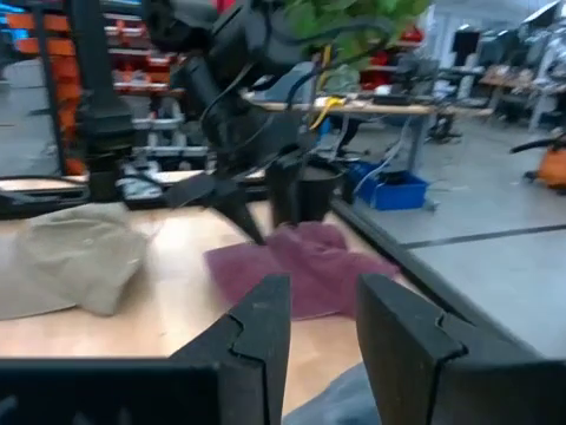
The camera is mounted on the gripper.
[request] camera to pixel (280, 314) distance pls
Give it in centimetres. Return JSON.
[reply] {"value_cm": 7.6}
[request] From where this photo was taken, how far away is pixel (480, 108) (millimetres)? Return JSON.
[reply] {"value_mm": 2900}
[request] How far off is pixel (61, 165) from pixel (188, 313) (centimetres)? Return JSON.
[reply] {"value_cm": 228.4}
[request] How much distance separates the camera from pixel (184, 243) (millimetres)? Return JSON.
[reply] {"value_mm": 525}
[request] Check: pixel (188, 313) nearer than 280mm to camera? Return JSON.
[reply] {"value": false}
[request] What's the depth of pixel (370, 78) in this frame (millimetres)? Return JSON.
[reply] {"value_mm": 3490}
